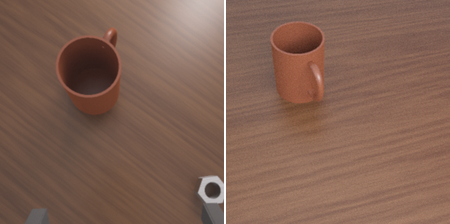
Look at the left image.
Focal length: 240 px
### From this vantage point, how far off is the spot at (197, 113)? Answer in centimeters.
38.4 cm

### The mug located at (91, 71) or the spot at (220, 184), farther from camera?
The mug located at (91, 71)

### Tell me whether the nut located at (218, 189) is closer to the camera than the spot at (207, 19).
Yep

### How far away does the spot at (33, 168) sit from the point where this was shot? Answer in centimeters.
36.6 cm

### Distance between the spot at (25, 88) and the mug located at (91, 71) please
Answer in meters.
0.107 m

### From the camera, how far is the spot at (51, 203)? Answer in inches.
14.0 in

